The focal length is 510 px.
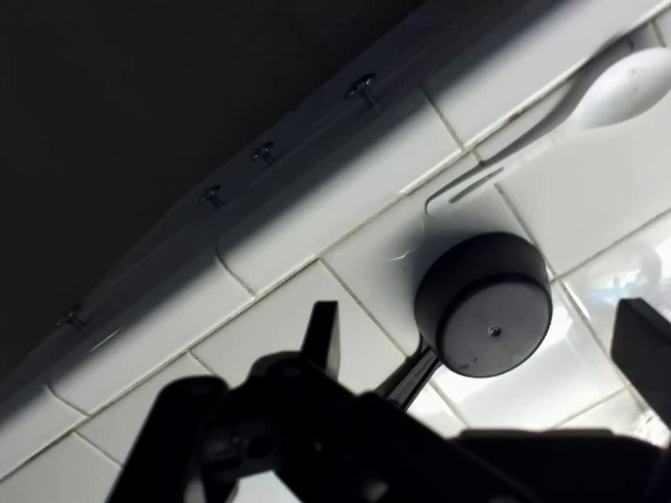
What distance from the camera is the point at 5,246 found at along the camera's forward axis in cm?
139.2

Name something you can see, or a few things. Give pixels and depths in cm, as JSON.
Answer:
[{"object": "smooth white spoon", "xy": [628, 84], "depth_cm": 26.3}, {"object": "upside-down pot", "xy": [484, 308], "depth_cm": 28.4}]

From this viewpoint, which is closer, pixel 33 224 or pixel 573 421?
pixel 573 421

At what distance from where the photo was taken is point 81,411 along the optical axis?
0.37 meters

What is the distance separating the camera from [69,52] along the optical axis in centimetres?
119.3

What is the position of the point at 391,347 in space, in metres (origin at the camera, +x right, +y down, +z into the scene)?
(0.038, 0.065, 0.343)

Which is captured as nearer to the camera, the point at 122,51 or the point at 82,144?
the point at 122,51

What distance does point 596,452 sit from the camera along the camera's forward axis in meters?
0.09

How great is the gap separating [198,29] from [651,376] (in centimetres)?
120.9

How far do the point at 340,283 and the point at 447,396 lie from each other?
11.9 cm

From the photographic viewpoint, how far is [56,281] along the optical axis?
1.43 m

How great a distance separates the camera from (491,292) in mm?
280

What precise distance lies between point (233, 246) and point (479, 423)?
0.22m

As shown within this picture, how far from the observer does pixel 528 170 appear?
11.32 inches

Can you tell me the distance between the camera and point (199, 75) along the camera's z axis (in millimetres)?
1195

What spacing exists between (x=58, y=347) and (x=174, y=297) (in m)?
0.19

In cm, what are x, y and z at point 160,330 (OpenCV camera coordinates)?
(-11.2, 5.1, 34.3)

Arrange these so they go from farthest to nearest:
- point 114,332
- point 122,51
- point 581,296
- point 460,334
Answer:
point 122,51, point 114,332, point 581,296, point 460,334
